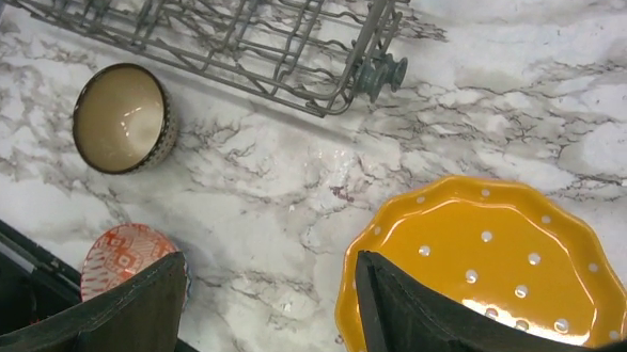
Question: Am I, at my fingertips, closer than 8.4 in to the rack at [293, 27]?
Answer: Nope.

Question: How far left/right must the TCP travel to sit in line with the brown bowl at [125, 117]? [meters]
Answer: Best guess: 0.17 m to the left.

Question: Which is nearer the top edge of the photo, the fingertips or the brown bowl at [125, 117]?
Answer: The brown bowl at [125, 117] is nearer the top of the photo than the fingertips.

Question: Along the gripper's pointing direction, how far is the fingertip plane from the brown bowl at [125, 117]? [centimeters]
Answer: Looks like 29 cm.

